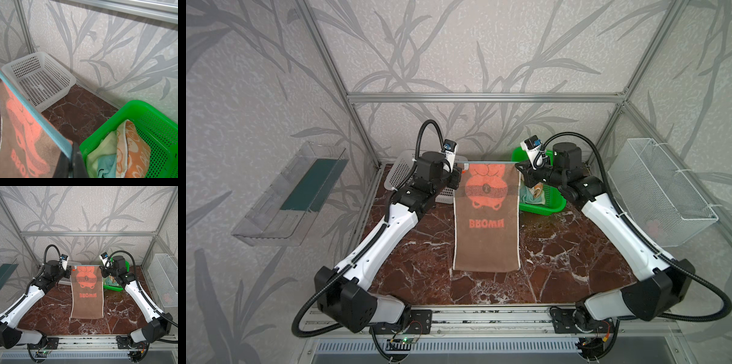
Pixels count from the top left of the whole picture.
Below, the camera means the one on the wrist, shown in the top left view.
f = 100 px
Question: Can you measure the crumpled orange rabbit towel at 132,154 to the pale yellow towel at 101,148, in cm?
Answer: 10

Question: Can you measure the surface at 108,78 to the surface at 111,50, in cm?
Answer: 14

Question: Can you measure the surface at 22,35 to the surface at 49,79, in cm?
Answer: 38

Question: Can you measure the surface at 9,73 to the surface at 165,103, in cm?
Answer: 75

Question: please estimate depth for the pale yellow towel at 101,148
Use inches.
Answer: 15

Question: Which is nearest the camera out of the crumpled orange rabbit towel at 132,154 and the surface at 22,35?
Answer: crumpled orange rabbit towel at 132,154

